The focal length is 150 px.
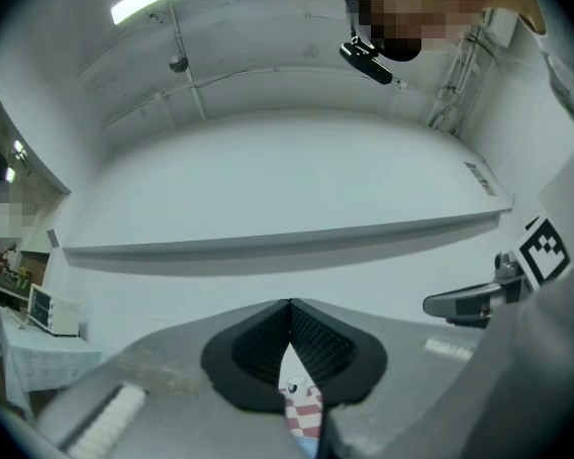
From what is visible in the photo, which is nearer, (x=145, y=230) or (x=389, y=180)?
(x=145, y=230)

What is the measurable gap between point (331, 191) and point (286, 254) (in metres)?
0.440

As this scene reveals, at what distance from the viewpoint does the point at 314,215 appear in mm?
764

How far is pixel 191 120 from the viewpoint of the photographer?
1394 millimetres

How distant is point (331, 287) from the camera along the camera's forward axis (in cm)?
74.9

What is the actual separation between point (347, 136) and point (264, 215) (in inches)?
41.31

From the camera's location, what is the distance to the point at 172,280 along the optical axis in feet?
2.452

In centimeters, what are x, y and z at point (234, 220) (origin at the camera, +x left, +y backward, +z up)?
(26.7, -75.6, 4.3)

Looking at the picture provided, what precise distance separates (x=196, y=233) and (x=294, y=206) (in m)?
0.535

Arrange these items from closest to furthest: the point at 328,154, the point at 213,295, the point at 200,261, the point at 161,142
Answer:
the point at 213,295
the point at 200,261
the point at 328,154
the point at 161,142

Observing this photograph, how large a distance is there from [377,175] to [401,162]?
37.0 centimetres

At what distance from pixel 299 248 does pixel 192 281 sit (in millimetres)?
636

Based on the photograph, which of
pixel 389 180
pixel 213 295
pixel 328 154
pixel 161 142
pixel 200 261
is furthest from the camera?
pixel 161 142

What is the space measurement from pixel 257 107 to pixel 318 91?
719 millimetres

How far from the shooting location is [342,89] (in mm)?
1262

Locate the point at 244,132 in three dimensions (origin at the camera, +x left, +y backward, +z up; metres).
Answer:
(0.388, -1.199, 0.875)

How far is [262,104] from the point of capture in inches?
54.65

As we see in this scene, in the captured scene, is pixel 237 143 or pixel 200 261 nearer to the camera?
pixel 200 261

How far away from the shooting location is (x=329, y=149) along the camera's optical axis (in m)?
1.050

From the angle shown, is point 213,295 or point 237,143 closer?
point 213,295

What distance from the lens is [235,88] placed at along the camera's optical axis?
46.77 inches

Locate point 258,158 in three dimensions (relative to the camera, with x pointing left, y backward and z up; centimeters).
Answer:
(20.3, -99.9, 50.5)

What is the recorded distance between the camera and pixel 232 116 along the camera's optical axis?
1408mm
